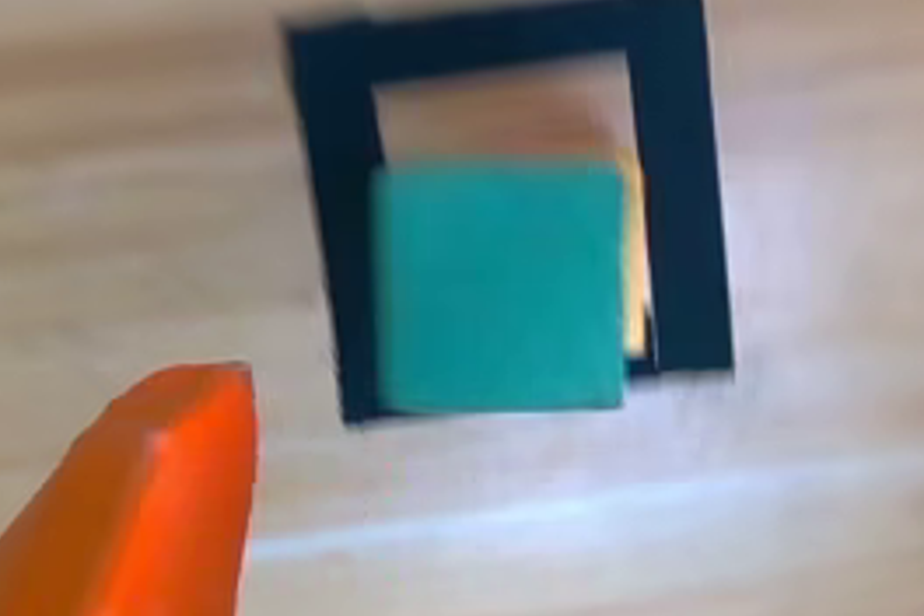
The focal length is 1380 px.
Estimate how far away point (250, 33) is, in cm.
33.3
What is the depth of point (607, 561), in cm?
36.7
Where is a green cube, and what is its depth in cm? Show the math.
Pixel: (498, 246)
Opposite edges: (498, 159), (498, 411)
Apparent size = 411 − 159 = 252 px
Actual size ≈ 5.4 cm
Distance = focal length × actual size ÷ apparent size = 1380 × 5.4 ÷ 252 = 29.6 cm
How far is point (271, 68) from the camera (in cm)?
33.5
